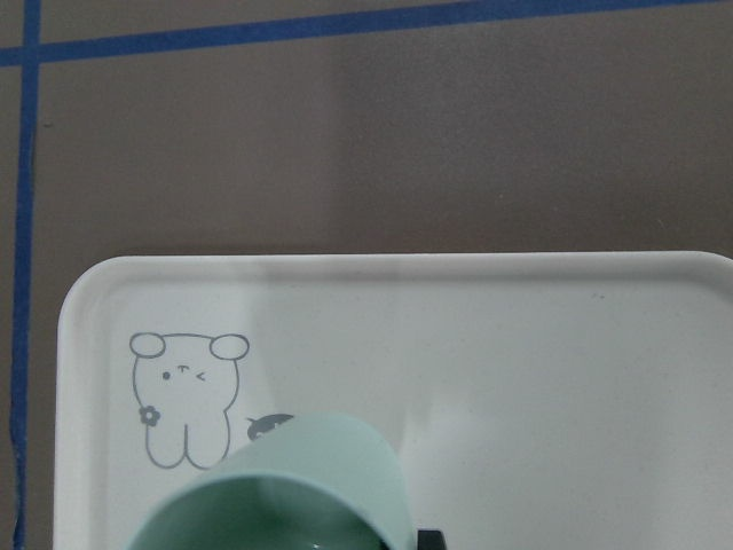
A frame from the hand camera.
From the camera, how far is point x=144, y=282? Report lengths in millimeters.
253 millimeters
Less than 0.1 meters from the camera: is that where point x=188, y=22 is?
no
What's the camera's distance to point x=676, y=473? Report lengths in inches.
8.5 inches
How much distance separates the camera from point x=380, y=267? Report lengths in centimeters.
23.5 centimeters
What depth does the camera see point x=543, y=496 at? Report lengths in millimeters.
223 millimeters
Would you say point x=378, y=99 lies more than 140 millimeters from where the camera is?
yes
